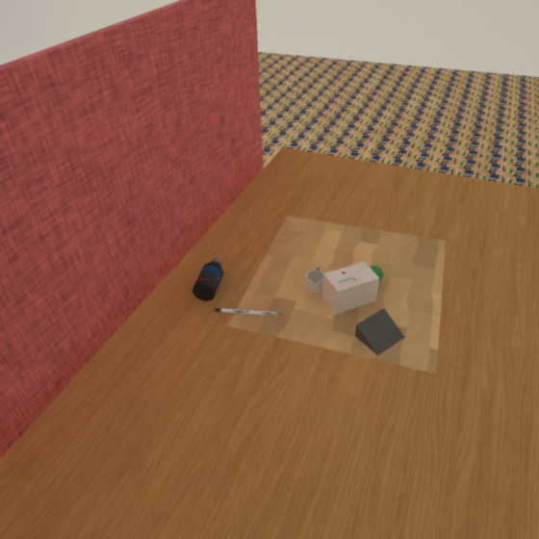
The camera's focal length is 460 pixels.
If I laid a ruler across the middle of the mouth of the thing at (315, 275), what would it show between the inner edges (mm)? 40
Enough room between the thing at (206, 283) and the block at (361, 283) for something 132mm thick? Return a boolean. True
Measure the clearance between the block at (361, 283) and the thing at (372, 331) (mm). 51
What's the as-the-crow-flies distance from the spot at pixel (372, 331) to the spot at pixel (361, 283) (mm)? 104
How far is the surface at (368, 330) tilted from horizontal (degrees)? 28
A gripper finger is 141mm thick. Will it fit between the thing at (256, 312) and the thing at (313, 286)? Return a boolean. False
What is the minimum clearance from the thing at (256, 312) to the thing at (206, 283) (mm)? 26
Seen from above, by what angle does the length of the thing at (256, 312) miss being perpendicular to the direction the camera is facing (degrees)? 7
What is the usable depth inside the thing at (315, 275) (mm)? 31
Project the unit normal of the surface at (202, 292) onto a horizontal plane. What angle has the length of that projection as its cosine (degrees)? 0
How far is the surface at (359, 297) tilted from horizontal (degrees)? 90
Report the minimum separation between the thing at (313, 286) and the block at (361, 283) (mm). 13
